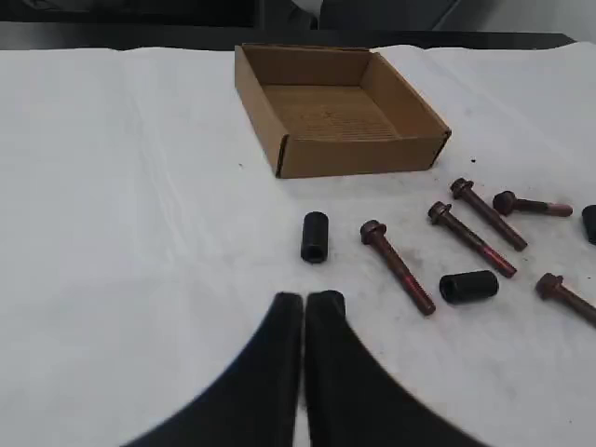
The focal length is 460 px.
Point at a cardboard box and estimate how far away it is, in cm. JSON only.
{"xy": [331, 111], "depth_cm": 45.5}
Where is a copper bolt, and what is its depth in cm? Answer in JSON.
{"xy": [462, 186], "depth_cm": 37.9}
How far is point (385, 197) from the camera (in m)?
0.367
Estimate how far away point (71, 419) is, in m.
0.202
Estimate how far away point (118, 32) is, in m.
0.498
